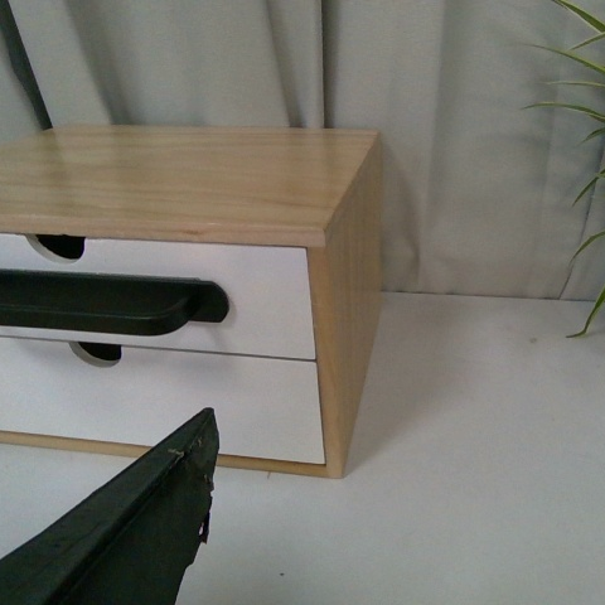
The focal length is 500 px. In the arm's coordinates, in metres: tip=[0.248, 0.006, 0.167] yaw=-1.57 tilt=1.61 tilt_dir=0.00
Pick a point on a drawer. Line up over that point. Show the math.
Drawer: pixel (266, 296)
Where the gripper would land: below the image
Offset right in the image ≈ -0.074 m
Offset up in the image ≈ 0.193 m
Image right, in the arm's axes = (cos(yaw), sin(yaw)) = (cos(-1.57), sin(-1.57)) = (0.001, -1.000)
Image up, in the arm's axes = (-sin(yaw), cos(yaw)) = (1.000, 0.001)
Move = offset right · image right + offset up · image up = -0.074 · (0.001, -1.000) + 0.193 · (1.000, 0.001) = (0.193, 0.074) m
New position = tip + move = (0.248, 0.006) + (0.193, 0.074) = (0.441, 0.080) m
Length of the move = √(0.193² + 0.074²) = 0.207 m
Lined up already (within 0.02 m)? 0.207 ≥ 0.02, so no
